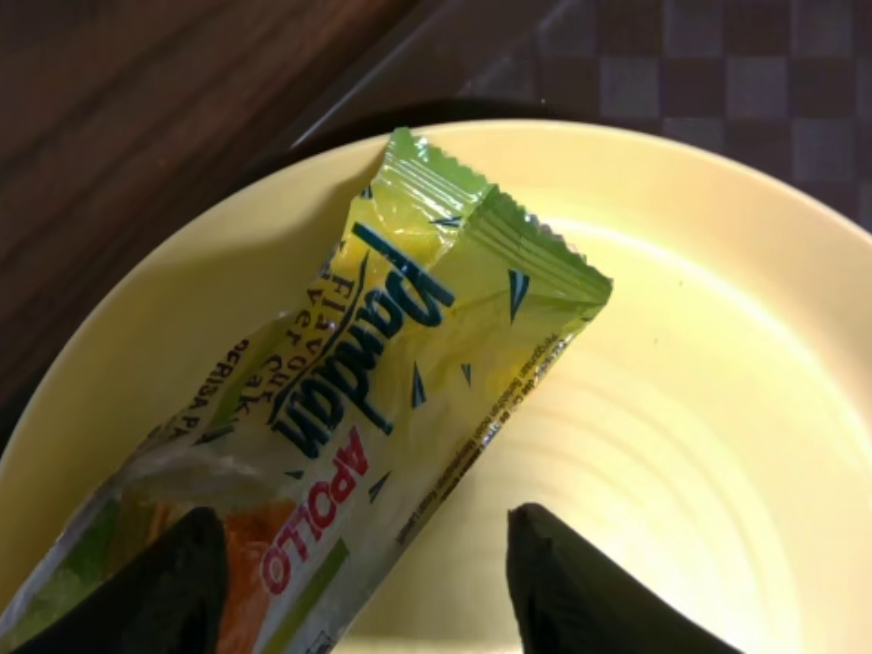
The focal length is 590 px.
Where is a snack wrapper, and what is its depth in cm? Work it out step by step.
Pixel: (327, 436)
Endpoints: (199, 388), (400, 553)
Size in the image = √((400 - 199)² + (553 - 388)²) = 260 px
Actual size ≈ 4.3 cm
Distance = focal length × actual size / size in the image = 590 × 4.3 / 260 = 9.8 cm
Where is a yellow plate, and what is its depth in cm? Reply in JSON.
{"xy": [720, 436], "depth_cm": 11.0}
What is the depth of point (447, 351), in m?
0.096
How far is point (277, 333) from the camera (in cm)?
10.0
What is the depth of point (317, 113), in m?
0.121
